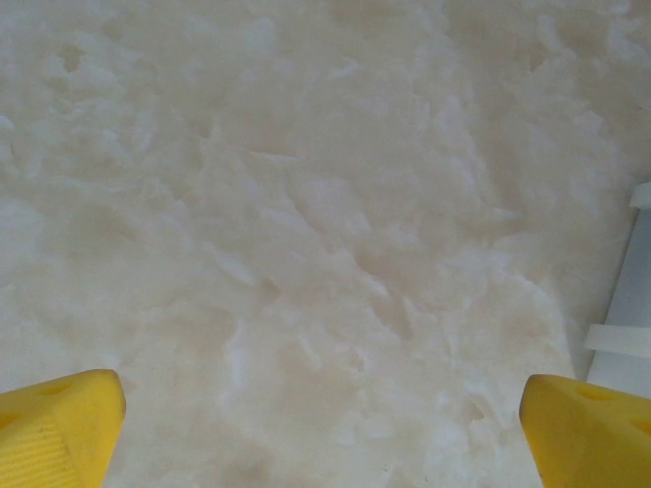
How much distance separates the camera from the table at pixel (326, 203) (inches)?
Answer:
Approx. 8.0in.
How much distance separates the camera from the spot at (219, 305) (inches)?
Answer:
Approx. 7.4in.
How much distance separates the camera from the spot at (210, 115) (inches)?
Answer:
Approx. 7.9in.
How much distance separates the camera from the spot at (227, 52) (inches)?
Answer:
Approx. 8.1in.
